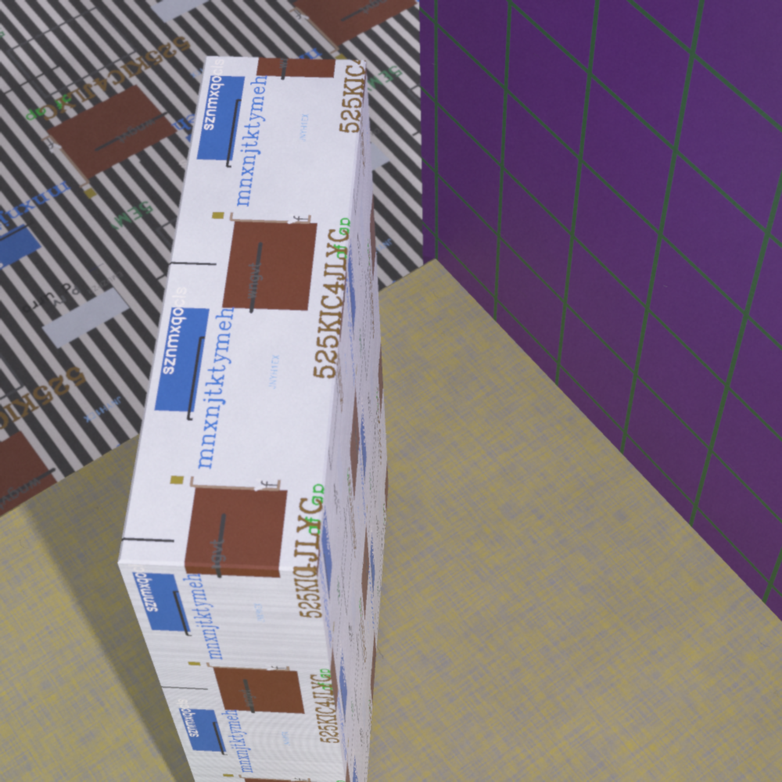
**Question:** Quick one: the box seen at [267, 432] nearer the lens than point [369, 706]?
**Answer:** Yes

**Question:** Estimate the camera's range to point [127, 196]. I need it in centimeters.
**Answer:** 205 cm

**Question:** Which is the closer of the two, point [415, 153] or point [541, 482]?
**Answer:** Point [541, 482]

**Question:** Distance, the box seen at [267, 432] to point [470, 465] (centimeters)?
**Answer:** 34 cm

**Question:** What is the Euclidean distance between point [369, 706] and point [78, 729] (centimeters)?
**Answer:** 13 cm

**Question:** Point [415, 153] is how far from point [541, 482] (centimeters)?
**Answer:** 132 cm

